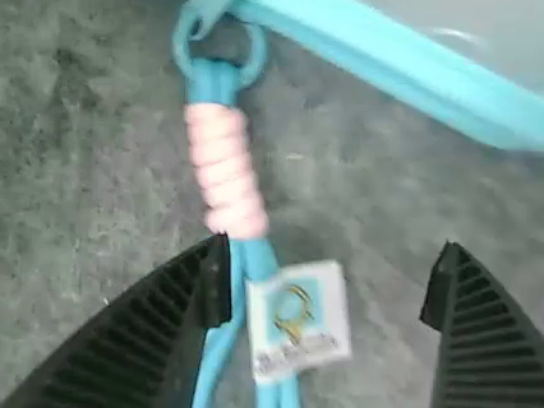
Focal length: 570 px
Quick one: depth of the white tag located at (298,337)?

about 0.168 m

What's the distance to the pink braid located at (225,171) from the camera position?

about 0.148 m

Range to pixel (392,251)?

about 0.162 m

